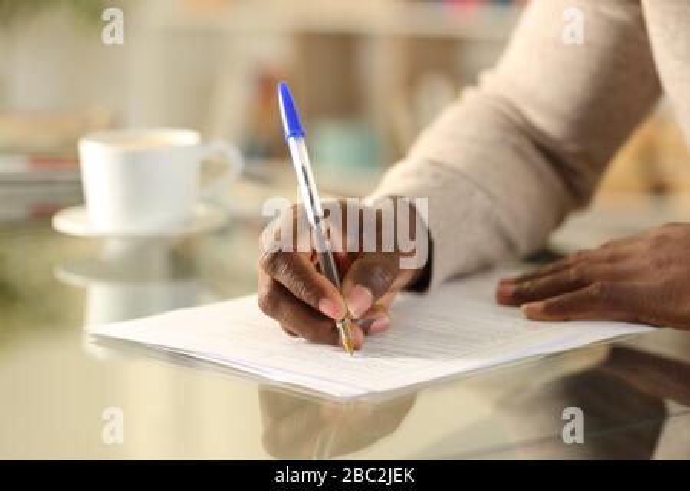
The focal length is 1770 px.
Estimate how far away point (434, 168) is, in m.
1.181
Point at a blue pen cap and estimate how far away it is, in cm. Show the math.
Position in the image: (289, 112)
Endpoints: (281, 82), (295, 135)
Span in the image = sqrt((295 - 281)^2 + (135 - 82)^2) = 55 px
Real span: about 3.2 cm
Depth = focal length * real span / span in the image = 1770 * 3.2 / 55 = 103.0 cm
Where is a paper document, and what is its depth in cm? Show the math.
Position in the image: (390, 355)
Endpoints: (95, 332), (647, 327)
Span in the image = sqrt((647 - 95)^2 + (332 - 327)^2) = 552 px
Real span: about 31.1 cm
Depth = focal length * real span / span in the image = 1770 * 31.1 / 552 = 99.7 cm
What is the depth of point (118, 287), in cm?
115.0
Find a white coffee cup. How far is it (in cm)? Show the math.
Position in the image: (149, 177)
Endpoints: (83, 187), (241, 163)
Span in the image = sqrt((241 - 83)^2 + (187 - 163)^2) = 160 px
Real span: about 11.5 cm
Depth = focal length * real span / span in the image = 1770 * 11.5 / 160 = 127.2 cm
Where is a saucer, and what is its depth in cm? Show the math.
Position in the image: (190, 227)
Endpoints: (52, 226), (227, 220)
Span in the image = sqrt((227 - 52)^2 + (226 - 220)^2) = 175 px
Real span: about 12.9 cm
Depth = focal length * real span / span in the image = 1770 * 12.9 / 175 = 130.5 cm
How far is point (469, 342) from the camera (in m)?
0.994
